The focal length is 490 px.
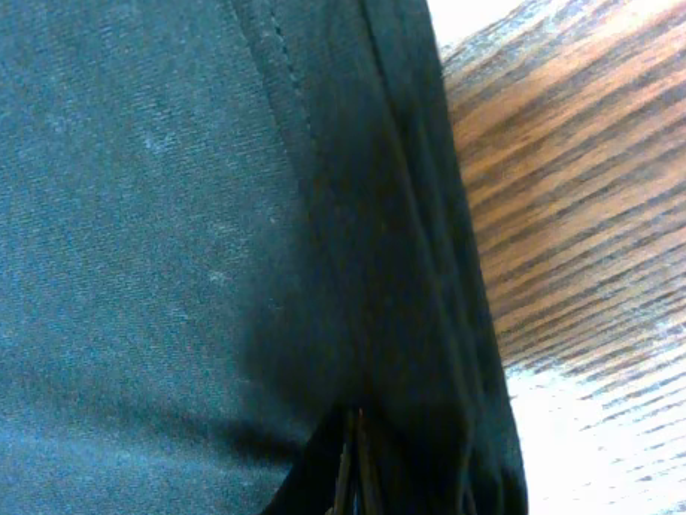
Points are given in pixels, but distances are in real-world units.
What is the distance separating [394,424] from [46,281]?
0.074 meters

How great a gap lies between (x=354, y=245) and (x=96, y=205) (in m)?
0.049

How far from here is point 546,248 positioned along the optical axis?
0.261ft

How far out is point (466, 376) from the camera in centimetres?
8.7

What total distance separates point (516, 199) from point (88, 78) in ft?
0.243

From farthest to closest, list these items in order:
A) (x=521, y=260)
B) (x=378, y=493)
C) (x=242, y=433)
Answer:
(x=242, y=433) → (x=521, y=260) → (x=378, y=493)

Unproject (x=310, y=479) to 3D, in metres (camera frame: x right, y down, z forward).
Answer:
(-0.004, 0.029, 0.064)

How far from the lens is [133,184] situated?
3.44 inches

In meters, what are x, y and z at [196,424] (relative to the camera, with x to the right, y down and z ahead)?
(-0.031, 0.035, 0.102)

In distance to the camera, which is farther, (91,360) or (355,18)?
(91,360)

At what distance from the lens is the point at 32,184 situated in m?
0.091

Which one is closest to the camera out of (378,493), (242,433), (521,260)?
(378,493)

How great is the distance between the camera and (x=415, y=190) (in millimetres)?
78

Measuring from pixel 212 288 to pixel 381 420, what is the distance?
1.58 inches

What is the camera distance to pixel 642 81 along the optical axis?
6.9cm

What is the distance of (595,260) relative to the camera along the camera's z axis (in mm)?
79

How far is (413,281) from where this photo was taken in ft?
0.271

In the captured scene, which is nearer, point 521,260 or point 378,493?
point 378,493

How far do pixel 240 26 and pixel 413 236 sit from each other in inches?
1.69

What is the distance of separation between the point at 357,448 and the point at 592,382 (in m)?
0.045

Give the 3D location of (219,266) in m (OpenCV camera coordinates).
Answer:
(-0.023, 0.002, 0.090)

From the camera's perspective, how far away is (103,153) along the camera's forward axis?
0.086m

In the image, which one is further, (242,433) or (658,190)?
(242,433)
